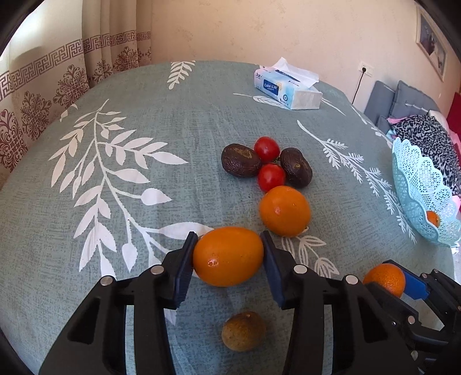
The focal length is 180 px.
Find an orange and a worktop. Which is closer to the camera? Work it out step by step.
Orange: pixel (228, 256), depth ≈ 9.2 cm
Worktop: pixel (173, 144), depth ≈ 19.5 cm
Compare the depths: 9.2 < 19.5
Closer: orange
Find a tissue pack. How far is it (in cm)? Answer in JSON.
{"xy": [288, 86], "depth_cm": 26.4}
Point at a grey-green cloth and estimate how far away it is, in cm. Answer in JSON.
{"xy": [179, 121], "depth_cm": 22.5}
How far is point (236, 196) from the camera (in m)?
0.159
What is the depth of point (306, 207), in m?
0.123
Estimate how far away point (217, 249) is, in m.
0.094
